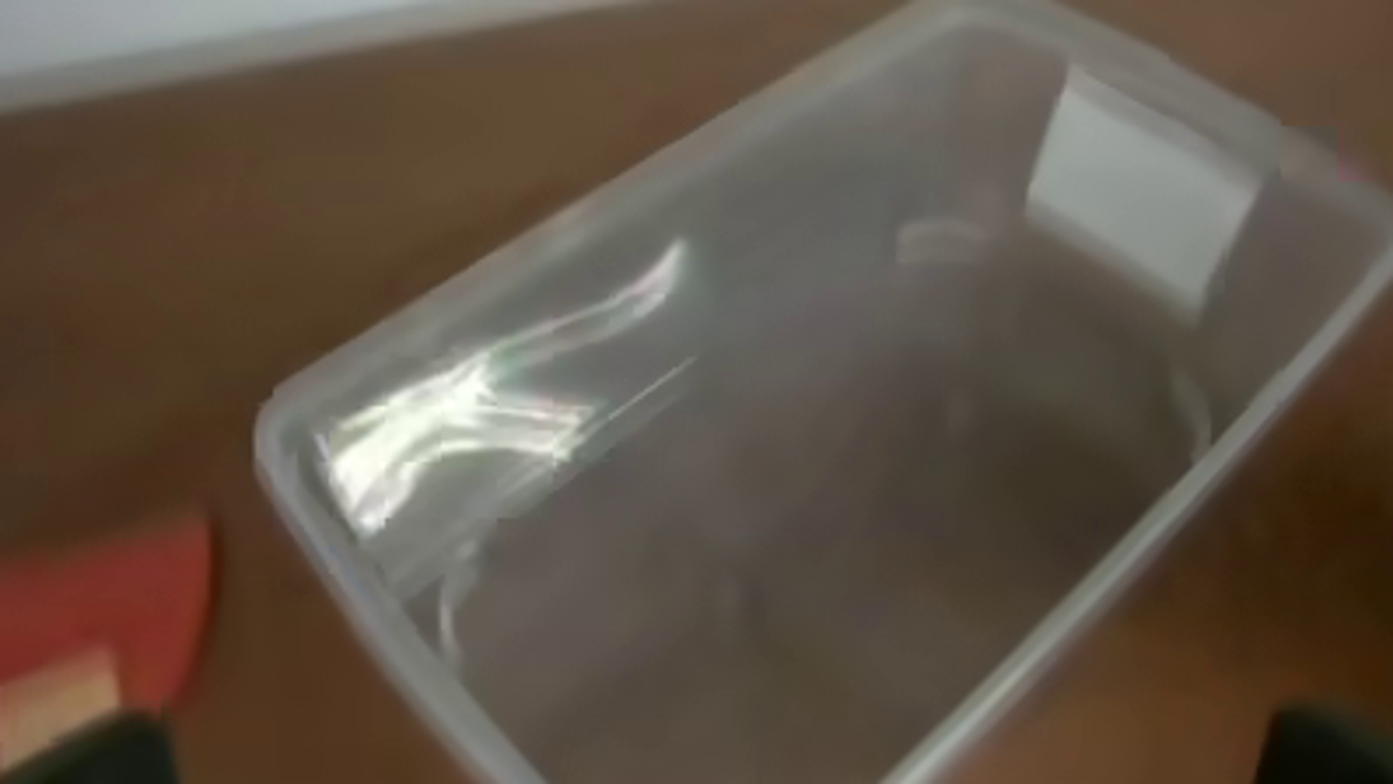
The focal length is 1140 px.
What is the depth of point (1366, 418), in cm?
43.1
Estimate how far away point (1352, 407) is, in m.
0.43
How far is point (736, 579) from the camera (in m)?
0.39
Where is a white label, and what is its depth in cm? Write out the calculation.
Position in the image: (1135, 194)
Opposite edges: (1043, 139), (1226, 248)
Size in pixels = sqrt((1226 - 1043)^2 + (248 - 139)^2) = 213 px
Real size: about 8.0 cm
Distance from the camera = focal length * real size / size in pixels = 1140 * 8.0 / 213 = 42.8 cm
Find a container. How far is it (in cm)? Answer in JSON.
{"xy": [740, 474], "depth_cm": 41.1}
